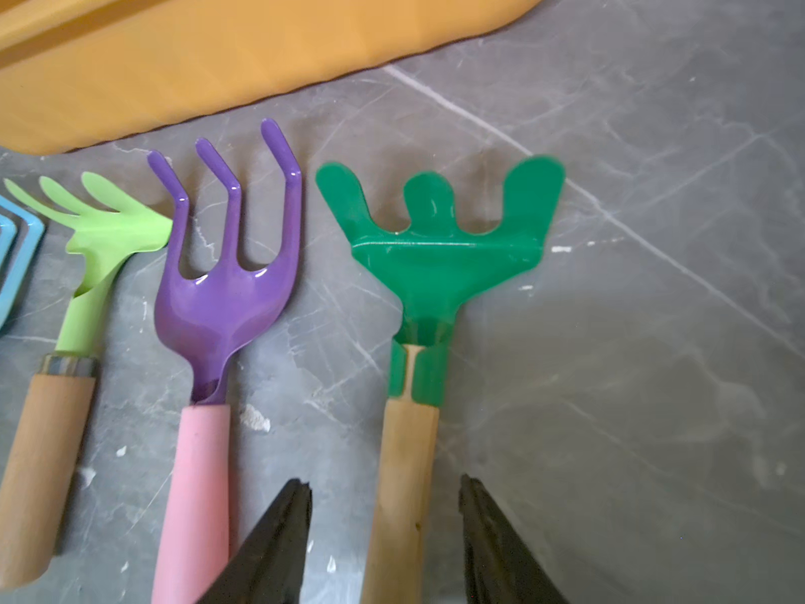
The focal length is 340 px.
Would swinging the camera left bring the pink handle at (192, 550) closer to the middle of the image?
Answer: yes
Which vertical rule-of-thirds line is the yellow handle at (28, 510) farther from: left or right?
Answer: right
If someone named the wrong side of the pink handle at (192, 550) for the yellow handle at (28, 510) from the camera's view, which side would the error say: right or left?
Answer: right
